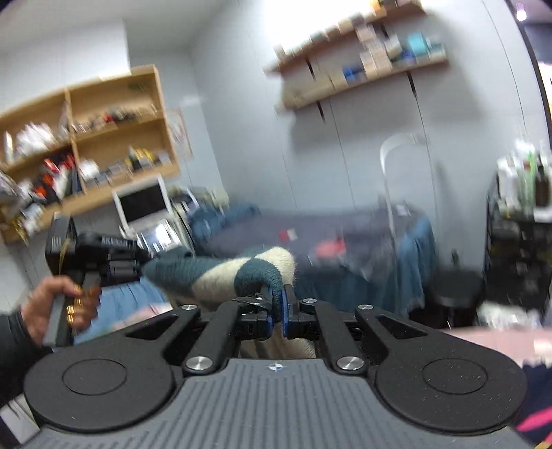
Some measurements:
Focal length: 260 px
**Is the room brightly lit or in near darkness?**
Brightly lit

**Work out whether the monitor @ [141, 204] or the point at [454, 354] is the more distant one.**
the monitor @ [141, 204]

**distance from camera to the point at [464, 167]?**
102 centimeters

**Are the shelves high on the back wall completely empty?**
No, they hold items

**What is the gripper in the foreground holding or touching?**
A cream and dark blue-green cloth

